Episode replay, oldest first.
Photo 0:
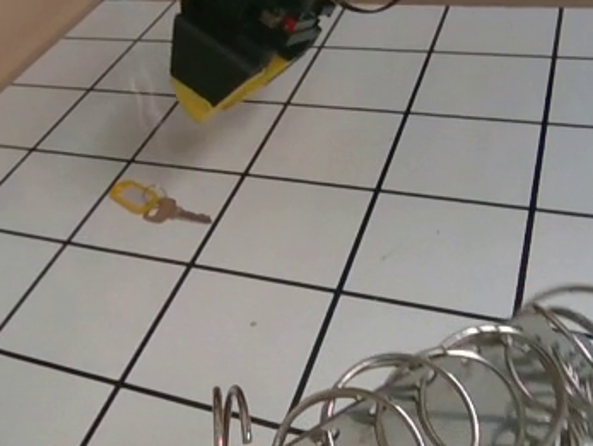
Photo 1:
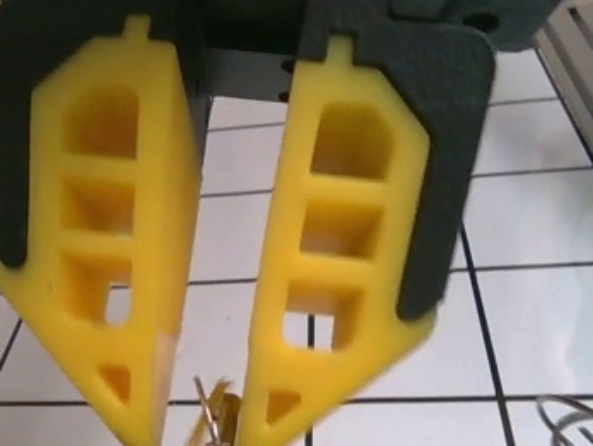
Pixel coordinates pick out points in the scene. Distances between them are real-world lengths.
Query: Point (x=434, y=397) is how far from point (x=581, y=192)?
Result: It comes to 206 millimetres.
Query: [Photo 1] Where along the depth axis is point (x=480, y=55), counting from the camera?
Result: 94 millimetres, roughly.
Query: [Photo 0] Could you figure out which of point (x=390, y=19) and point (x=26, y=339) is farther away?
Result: Point (x=390, y=19) is the farther one.
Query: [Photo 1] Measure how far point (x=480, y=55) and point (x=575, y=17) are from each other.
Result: Straight line: 674 millimetres.
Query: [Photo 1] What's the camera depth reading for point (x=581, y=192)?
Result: Estimated at 490 millimetres.
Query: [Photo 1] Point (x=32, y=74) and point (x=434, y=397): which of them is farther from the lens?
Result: That's point (x=434, y=397).
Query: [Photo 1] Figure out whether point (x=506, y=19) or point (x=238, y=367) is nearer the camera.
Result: That would be point (x=506, y=19).
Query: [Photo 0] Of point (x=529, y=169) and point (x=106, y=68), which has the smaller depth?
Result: Point (x=529, y=169), by the look of it.
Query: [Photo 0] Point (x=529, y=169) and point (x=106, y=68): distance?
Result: Looks like 408 millimetres.
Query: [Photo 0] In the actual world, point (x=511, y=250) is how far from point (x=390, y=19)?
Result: I get 332 millimetres.
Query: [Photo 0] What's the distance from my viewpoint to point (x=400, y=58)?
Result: Roughly 620 millimetres.
